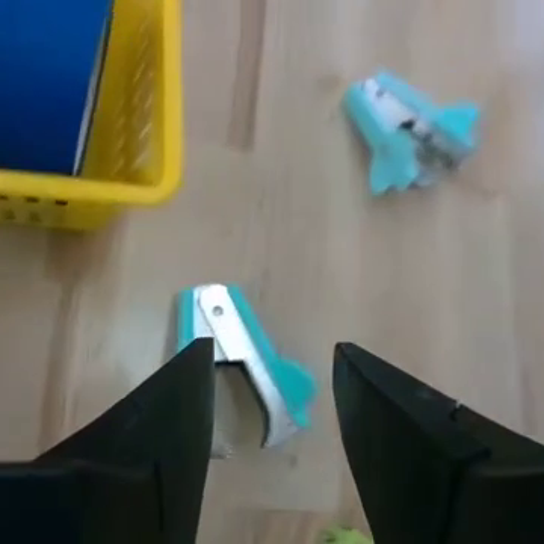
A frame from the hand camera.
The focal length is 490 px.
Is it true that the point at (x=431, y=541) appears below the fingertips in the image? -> Yes.
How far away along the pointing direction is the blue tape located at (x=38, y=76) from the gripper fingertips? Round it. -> Close to 2 centimetres.
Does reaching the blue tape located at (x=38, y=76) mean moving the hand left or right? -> Left, as far as I can tell.
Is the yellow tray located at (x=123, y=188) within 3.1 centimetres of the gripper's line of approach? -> no
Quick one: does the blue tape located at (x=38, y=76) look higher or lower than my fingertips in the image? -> The blue tape located at (x=38, y=76) is higher in the image.
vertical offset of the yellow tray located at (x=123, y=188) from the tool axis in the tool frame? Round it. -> Shift 4 centimetres up.
